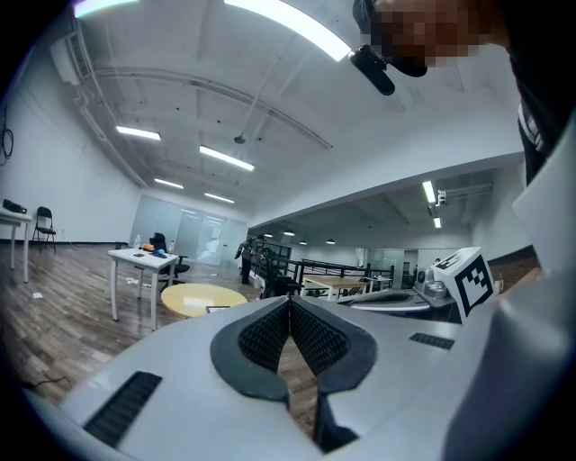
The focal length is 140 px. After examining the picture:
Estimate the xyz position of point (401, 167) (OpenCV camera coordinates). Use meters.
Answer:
(1.406, -0.789, 1.309)

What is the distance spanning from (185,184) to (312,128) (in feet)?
20.730

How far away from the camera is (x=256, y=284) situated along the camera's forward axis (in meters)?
3.766

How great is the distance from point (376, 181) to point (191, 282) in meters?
4.297

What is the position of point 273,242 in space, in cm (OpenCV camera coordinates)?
(-73.0, 58.0, 629.9)

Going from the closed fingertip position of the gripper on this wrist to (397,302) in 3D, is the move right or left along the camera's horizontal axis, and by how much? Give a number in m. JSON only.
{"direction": "right", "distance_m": 0.133}

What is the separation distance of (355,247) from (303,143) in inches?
195.37

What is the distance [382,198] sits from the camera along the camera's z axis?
13.587ft

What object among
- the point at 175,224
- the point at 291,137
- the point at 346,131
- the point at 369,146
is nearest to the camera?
the point at 369,146

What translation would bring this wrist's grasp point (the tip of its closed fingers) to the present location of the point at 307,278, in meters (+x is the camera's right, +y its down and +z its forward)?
(0.373, 0.940, 2.569)

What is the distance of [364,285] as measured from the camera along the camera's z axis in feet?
8.240

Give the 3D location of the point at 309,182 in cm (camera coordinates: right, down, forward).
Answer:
(47.2, -111.3, 302.4)

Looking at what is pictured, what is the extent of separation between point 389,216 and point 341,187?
4932mm

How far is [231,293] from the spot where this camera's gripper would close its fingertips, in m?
1.185

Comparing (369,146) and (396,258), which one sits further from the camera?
(396,258)

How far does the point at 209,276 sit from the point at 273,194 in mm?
3555

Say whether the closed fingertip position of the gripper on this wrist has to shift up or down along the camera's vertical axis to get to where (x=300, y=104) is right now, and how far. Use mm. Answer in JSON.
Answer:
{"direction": "up", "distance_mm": 2190}

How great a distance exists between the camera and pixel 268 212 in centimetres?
486.1

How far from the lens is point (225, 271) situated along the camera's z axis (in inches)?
198.44

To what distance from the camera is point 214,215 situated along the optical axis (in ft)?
20.120

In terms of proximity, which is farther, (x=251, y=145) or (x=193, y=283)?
(x=251, y=145)

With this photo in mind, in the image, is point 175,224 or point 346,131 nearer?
point 346,131

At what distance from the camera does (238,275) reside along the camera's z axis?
4.978 metres

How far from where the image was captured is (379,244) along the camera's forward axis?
5638 mm

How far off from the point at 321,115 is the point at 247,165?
71.39 inches

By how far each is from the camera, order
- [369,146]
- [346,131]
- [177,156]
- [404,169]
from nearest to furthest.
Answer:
1. [404,169]
2. [369,146]
3. [346,131]
4. [177,156]

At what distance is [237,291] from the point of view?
10.165 feet
